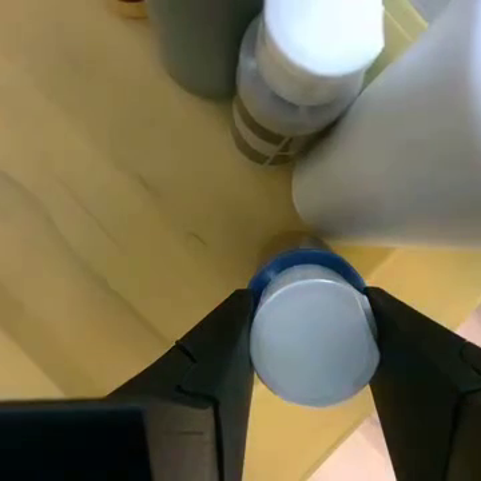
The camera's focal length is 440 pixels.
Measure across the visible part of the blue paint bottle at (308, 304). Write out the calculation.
Real span ~ 3.9 cm
Edge pixels: (301, 247), (321, 405)
Span in the image = sqrt((321 - 301)**2 + (405 - 247)**2) = 159 px
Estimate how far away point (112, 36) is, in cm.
17.5
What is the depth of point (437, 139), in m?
0.065
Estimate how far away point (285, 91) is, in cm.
9.8
